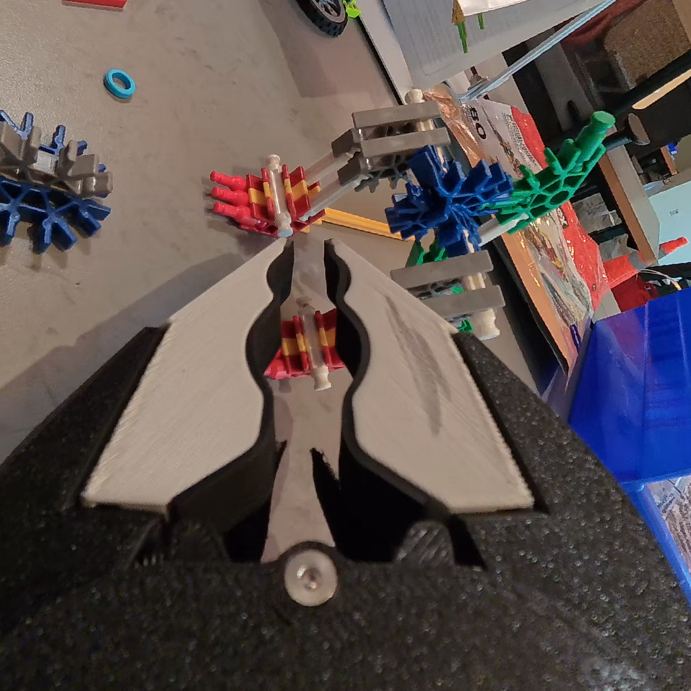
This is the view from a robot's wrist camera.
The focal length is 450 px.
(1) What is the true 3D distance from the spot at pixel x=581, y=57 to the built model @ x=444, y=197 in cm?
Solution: Approx. 198.2 cm
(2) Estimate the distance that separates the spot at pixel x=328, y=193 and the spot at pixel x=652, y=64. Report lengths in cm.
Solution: Approx. 202.2 cm
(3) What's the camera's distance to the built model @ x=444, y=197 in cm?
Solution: Approx. 12.6 cm
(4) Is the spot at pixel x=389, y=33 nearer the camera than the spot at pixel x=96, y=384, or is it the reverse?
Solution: The spot at pixel x=96, y=384
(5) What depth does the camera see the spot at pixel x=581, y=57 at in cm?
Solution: Approx. 159.6 cm
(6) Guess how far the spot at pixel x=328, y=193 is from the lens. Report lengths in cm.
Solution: Approx. 15.3 cm
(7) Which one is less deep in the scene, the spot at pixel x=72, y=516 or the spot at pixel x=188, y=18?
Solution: The spot at pixel x=72, y=516
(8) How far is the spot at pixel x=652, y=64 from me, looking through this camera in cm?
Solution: Approx. 156.0 cm
